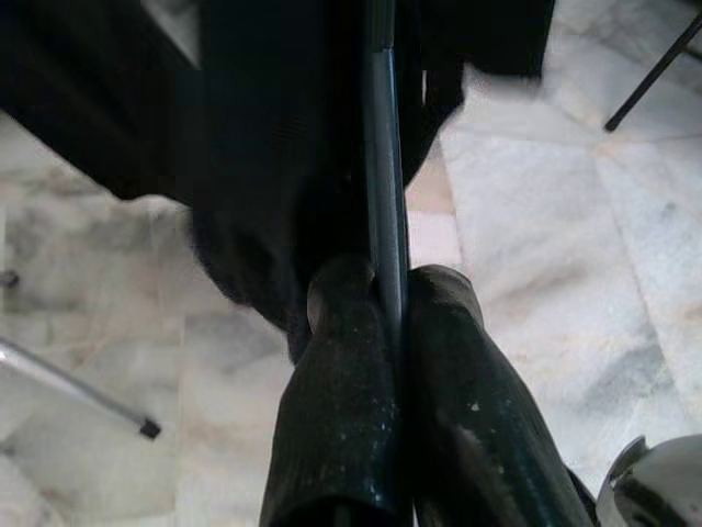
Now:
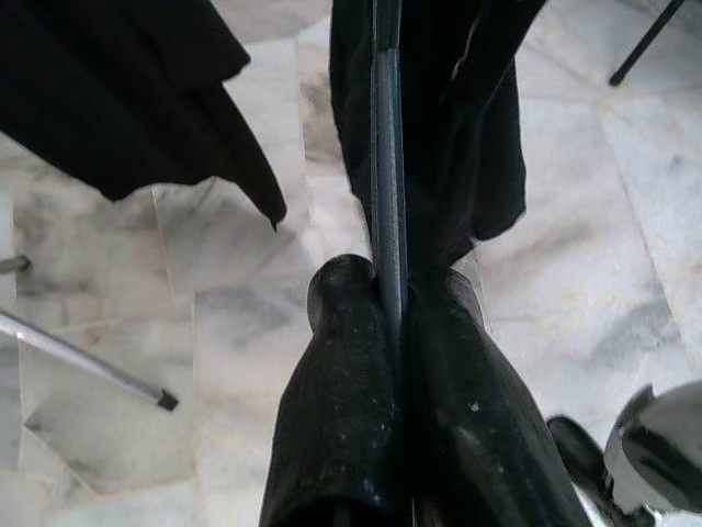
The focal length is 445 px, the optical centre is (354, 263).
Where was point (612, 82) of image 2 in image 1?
[608, 128]
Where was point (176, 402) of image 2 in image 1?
[158, 430]
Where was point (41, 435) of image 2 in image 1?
[14, 460]
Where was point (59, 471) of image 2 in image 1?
[31, 500]
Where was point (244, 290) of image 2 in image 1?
[235, 317]
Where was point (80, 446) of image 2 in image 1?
[54, 473]
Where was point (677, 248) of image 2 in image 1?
[670, 294]
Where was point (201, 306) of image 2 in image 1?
[191, 331]
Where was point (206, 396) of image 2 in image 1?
[191, 425]
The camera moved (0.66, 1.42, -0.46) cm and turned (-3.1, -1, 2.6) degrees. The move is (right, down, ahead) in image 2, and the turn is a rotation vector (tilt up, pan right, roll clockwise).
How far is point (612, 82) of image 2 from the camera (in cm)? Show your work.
Same point in image 1: (608, 128)
Lens distortion: small
Corrected for the turn = (608, 128) rotated by (3.1, 1, -2.6) degrees = (616, 88)
Shift in y = 88 - 82 = 6 px, too small to triangulate
Depth by eye ≈ 97.4 cm
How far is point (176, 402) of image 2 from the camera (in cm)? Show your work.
Same point in image 1: (158, 430)
Lens distortion: small
Corrected for the turn = (158, 430) rotated by (3.1, 1, -2.6) degrees = (178, 410)
Shift in y = 410 - 402 = 8 px, too small to triangulate
Depth by eye ≈ 79.5 cm
